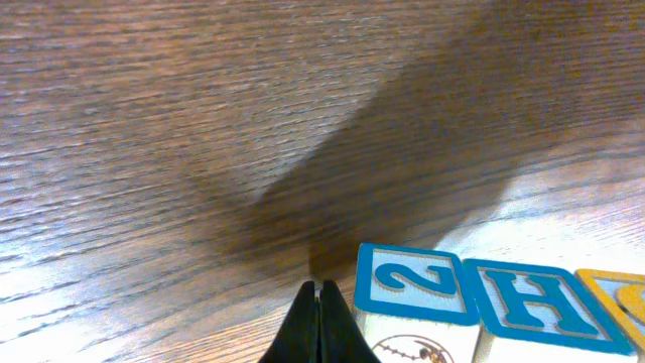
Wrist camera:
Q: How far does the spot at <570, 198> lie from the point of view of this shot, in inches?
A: The spot at <570, 198> lies at roughly 5 inches from the camera.
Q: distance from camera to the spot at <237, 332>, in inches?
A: The depth of the spot at <237, 332> is 4 inches.
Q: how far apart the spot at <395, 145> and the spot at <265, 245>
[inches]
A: The vector from the spot at <395, 145> to the spot at <265, 245> has a length of 2 inches.
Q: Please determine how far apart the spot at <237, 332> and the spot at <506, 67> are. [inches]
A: The Euclidean distance from the spot at <237, 332> to the spot at <506, 67> measures 5 inches.
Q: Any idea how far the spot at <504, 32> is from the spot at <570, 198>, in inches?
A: The distance separating the spot at <504, 32> and the spot at <570, 198> is roughly 3 inches.
